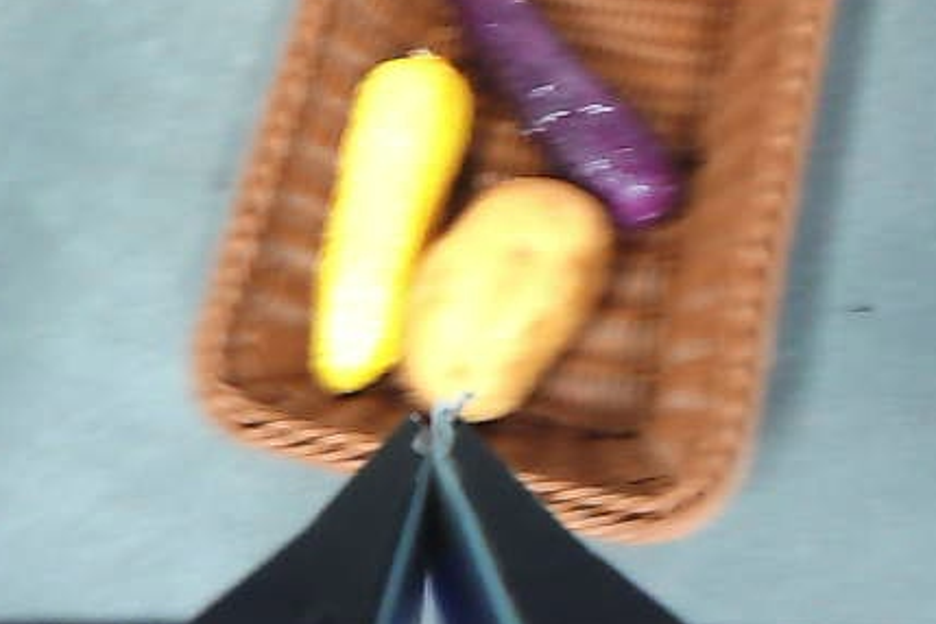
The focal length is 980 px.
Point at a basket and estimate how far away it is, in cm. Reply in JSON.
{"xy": [756, 14], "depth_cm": 38.4}
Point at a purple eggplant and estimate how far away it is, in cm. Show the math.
Position in the image: (557, 79)
Edge pixels: (506, 103), (570, 47)
Apparent span = √((570 - 506)² + (103 - 47)²) = 85 px
True span ≈ 3.2 cm
Distance = focal length × true span / apparent span = 980 × 3.2 / 85 = 36.9 cm
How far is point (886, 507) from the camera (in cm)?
35.5
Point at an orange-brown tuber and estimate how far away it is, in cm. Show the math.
Position in the image: (509, 291)
Edge pixels: (415, 400), (584, 192)
Apparent span = √((584 - 415)² + (400 - 192)²) = 268 px
True span ≈ 9.4 cm
Distance = focal length × true span / apparent span = 980 × 9.4 / 268 = 34.4 cm
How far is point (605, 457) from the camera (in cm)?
34.4
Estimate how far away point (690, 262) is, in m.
0.366
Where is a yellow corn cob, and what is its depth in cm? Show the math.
Position in the image: (389, 214)
Edge pixels: (331, 392), (430, 55)
Apparent span = √((430 - 331)² + (392 - 55)²) = 351 px
True span ≈ 13.3 cm
Distance = focal length × true span / apparent span = 980 × 13.3 / 351 = 37.1 cm
